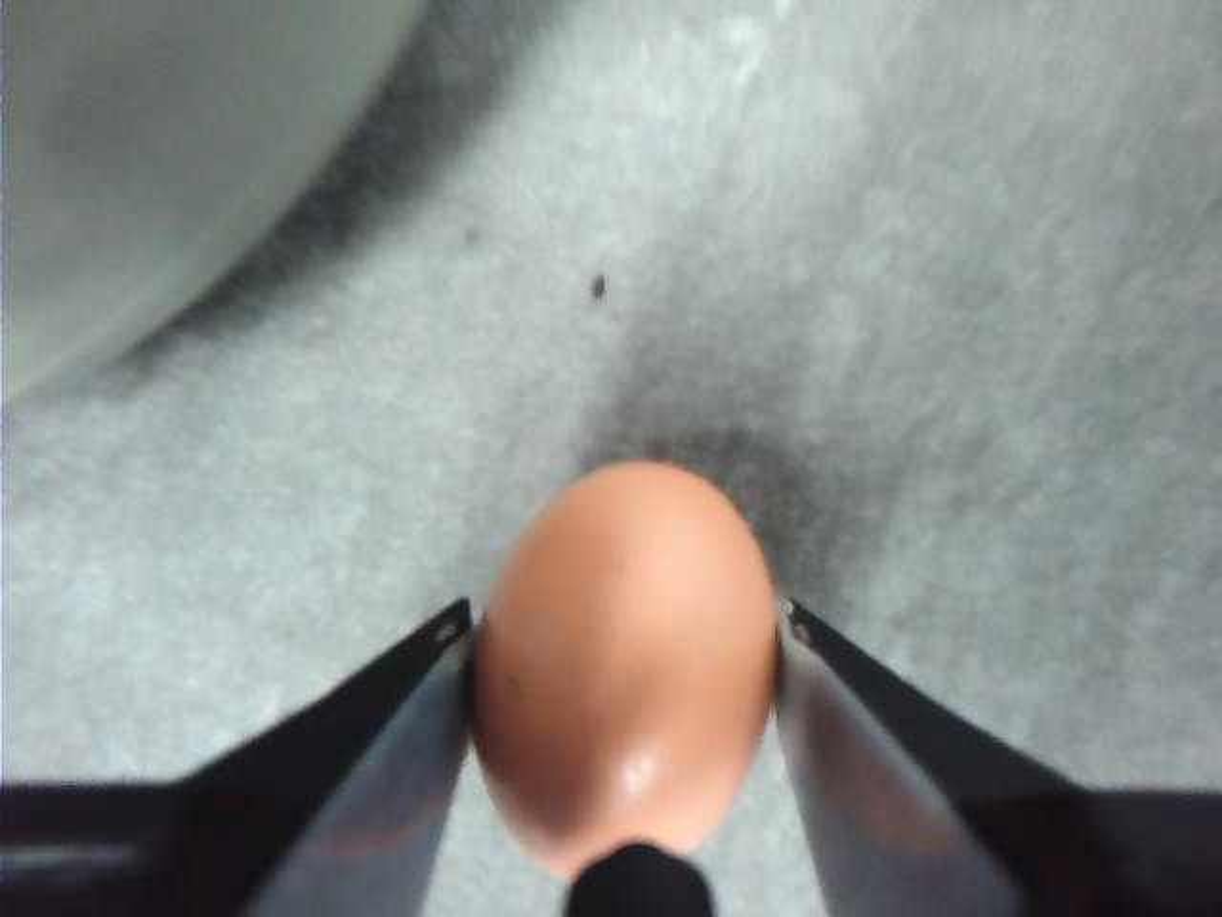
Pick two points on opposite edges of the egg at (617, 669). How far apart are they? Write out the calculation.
Physical size ≈ 4.0 cm
Endpoints: (474, 669), (774, 669)
Size in pixels = 774 − 474 = 300 px
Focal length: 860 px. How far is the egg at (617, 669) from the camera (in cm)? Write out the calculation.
Distance = focal length × physical size ÷ size in pixels = 860 × 4.0 ÷ 300 = 11.5 cm
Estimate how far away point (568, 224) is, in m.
0.148
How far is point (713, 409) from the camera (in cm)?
14.5
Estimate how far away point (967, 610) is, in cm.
14.0
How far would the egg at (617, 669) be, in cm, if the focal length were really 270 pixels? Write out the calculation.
Distance = focal length × physical size ÷ size in pixels = 270 × 4.0 ÷ 300 = 3.6 cm
